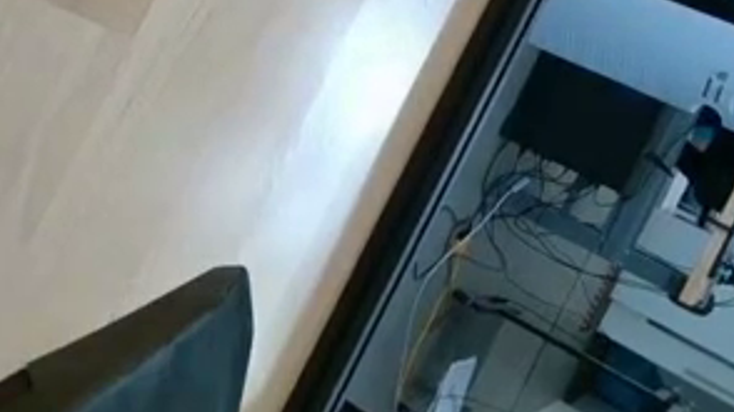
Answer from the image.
Q1. Tell me how much more distant pixel [440, 293] is than pixel [63, 323].
A1. 2947mm

Q2. Who's farther from the camera here, pixel [630, 156] or pixel [36, 295]?
A2. pixel [630, 156]

Q3. Measure pixel [630, 156] to pixel [260, 318], straight line.
A3. 2607mm

